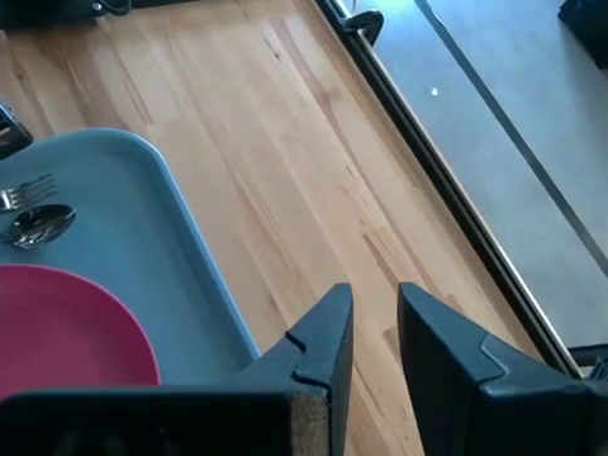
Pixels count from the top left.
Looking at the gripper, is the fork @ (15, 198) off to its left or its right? left
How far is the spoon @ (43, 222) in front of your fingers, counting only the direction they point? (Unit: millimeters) 273 mm
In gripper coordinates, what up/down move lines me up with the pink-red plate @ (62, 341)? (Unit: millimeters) down by 170 mm
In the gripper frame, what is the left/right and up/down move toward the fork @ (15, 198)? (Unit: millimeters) left by 332 mm, down by 57 mm
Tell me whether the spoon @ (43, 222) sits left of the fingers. yep
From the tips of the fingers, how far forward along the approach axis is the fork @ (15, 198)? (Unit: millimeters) 291 mm
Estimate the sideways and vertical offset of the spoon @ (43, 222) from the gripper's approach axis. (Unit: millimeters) left by 297 mm, down by 76 mm
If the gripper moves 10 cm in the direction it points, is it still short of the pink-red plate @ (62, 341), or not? yep
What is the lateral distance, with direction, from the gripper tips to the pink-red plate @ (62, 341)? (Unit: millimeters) left by 263 mm
